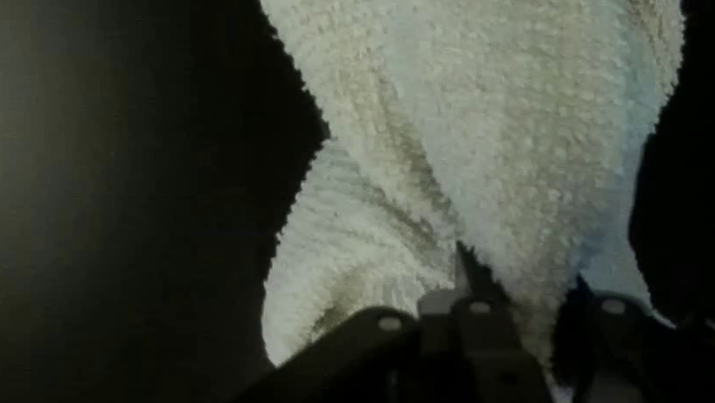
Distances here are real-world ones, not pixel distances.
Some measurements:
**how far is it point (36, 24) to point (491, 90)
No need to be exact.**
24 cm.

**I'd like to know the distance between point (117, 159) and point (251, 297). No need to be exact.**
10 cm.

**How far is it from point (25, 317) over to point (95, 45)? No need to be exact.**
15 cm.

